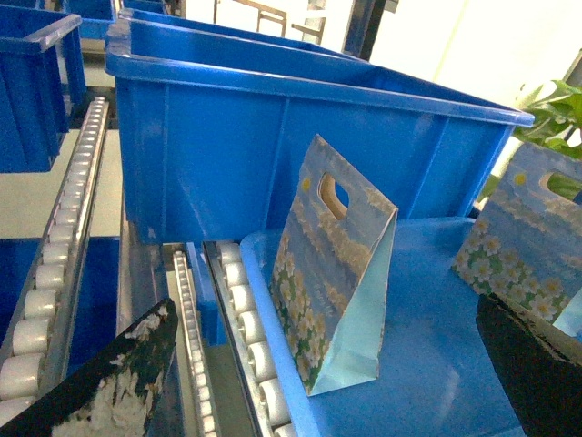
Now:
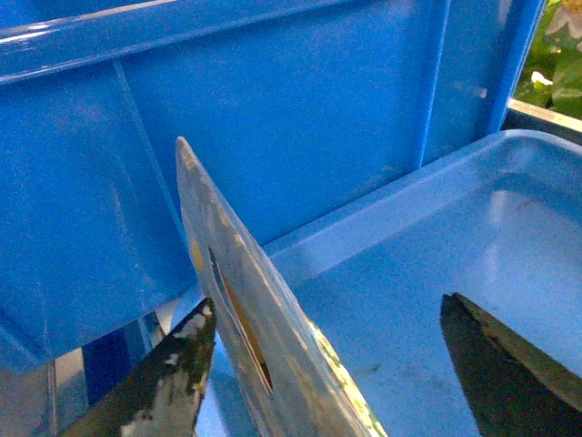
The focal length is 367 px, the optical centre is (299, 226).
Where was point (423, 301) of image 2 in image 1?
[388, 286]
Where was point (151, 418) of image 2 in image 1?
on the gripper
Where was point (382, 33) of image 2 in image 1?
[409, 132]
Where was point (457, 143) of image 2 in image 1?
[435, 214]
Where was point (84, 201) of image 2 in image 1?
[238, 155]
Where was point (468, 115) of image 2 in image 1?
[446, 198]
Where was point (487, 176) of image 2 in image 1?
[448, 240]
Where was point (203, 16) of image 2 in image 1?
[332, 94]
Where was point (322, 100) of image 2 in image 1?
[367, 154]
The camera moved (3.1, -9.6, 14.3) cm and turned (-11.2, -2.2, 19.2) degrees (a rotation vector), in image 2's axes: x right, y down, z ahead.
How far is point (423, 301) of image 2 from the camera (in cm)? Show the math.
Same point in image 1: (388, 286)
Lens distortion: small
With the camera's turn undone = (388, 286) rotated by (11.2, 2.2, -19.2) degrees = (405, 180)
Parallax in y = 180 - 301 = -121 px
Pixels from centre = 180 - 226 = -46 px
Depth = (focal length * move down - pixels from centre * move ahead) / parallax = (367 * (-9.6) - (-46) * 14.3) / (-121) = (-3523.2 - (-657.8)) / (-121) = -2865.4 / (-121) = 23.7 cm
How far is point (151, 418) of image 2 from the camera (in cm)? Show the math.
Same point in image 1: it moves with the camera, so can't triangulate
Depth: about 6.4 cm
